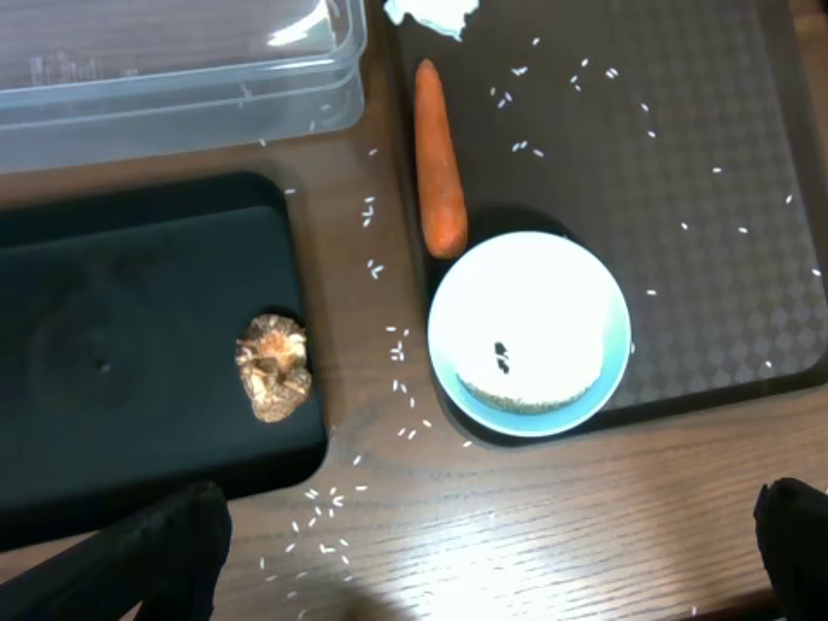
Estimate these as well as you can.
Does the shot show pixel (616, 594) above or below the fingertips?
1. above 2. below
2.
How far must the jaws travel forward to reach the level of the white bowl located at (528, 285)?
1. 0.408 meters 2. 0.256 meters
2.
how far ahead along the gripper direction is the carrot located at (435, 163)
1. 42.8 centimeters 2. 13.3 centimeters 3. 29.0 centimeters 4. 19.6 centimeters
3.
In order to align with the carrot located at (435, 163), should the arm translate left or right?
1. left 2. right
1.
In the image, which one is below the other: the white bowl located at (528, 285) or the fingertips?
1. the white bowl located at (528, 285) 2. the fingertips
2.
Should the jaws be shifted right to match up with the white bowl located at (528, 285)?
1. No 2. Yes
2.
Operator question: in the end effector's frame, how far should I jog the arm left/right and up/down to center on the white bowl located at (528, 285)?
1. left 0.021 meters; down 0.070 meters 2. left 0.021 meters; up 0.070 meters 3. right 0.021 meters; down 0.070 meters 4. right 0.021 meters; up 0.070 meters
3.
